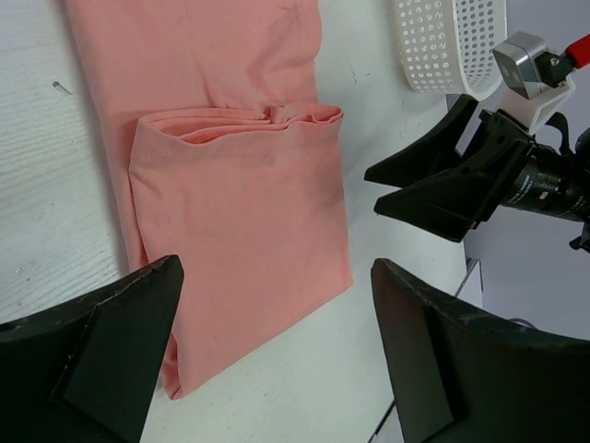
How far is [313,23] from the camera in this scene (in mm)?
337

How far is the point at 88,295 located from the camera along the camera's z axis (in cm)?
10.0

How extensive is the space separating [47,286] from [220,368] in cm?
13.4

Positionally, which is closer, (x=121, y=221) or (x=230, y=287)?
(x=121, y=221)

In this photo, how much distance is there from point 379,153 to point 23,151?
0.393m

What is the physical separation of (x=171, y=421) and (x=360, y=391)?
11.41 inches

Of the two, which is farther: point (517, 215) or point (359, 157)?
point (517, 215)

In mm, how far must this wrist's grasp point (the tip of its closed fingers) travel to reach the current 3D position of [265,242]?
174

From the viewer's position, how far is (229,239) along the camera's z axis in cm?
29.3

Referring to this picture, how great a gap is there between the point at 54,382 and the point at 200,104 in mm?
229

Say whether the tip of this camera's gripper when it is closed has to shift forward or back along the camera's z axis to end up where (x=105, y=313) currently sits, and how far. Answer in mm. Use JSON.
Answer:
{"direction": "back", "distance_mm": 59}

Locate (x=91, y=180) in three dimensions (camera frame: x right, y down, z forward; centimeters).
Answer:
(-12.4, -2.8, 22.7)

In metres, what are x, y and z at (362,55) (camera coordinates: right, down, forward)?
(0.091, -0.206, 0.438)

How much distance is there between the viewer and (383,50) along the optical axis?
472 mm

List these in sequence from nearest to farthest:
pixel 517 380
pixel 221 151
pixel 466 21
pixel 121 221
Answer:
1. pixel 517 380
2. pixel 121 221
3. pixel 221 151
4. pixel 466 21

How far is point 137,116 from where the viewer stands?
229 millimetres

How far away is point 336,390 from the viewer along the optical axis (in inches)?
17.45

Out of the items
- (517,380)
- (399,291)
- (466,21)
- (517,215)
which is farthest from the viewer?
(517,215)

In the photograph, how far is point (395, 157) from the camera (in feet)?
1.166

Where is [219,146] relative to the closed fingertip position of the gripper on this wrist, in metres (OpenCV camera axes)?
(-0.043, -0.072, 0.107)

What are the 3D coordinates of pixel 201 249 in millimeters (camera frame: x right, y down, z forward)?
(-65, 19, 273)

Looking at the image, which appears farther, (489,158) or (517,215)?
(517,215)

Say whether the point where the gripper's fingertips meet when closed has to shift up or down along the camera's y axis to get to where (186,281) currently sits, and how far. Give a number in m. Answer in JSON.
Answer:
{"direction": "down", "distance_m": 0.024}

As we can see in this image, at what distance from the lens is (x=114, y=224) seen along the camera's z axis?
240 millimetres

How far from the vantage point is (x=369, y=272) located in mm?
481

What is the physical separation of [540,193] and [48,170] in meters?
0.375

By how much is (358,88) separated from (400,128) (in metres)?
0.117
